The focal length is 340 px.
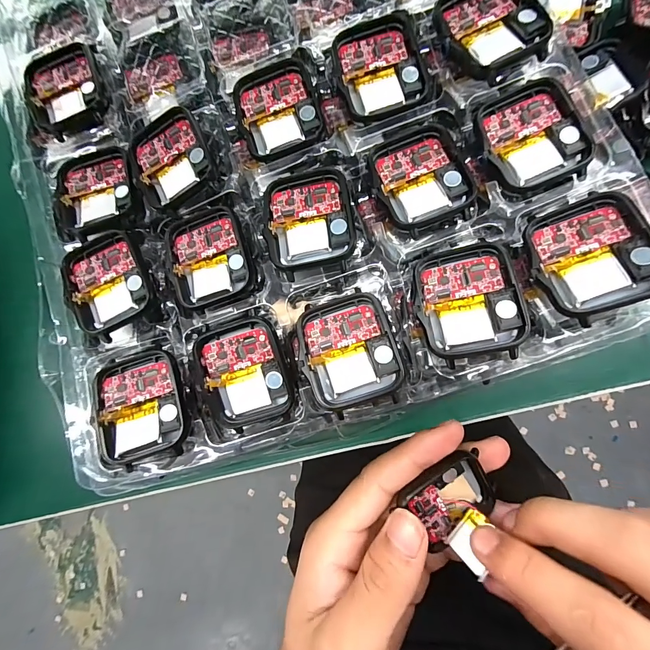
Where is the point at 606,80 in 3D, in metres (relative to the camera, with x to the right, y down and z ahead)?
(0.144, -0.125, 0.175)

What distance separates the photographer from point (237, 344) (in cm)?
14.8

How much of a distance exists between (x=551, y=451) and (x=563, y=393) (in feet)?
2.652

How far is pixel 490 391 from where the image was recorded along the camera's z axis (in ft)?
0.616

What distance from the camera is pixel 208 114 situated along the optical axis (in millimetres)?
174

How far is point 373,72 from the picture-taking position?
0.156 meters

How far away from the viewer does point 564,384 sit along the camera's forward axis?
182 millimetres

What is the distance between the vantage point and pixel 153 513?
89.3cm

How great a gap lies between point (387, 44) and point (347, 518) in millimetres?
216

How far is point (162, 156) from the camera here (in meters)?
0.164

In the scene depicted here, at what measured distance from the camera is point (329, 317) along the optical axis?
0.146 meters

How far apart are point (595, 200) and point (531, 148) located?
3.4 centimetres

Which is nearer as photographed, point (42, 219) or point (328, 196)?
point (328, 196)

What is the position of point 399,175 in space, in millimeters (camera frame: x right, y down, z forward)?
(33, -65, 149)

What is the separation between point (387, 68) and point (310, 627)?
245mm

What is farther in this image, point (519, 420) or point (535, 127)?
point (519, 420)

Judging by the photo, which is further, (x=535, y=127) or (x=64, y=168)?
(x=64, y=168)

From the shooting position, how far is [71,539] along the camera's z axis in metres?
0.911

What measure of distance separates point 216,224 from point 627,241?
166 mm

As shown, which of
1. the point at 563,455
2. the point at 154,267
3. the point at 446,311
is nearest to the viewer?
the point at 446,311

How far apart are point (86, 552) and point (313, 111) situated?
1199 mm

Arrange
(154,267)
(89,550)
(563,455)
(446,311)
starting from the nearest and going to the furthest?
1. (446,311)
2. (154,267)
3. (563,455)
4. (89,550)

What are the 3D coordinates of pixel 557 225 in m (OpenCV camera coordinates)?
(0.092, -0.040, 0.136)
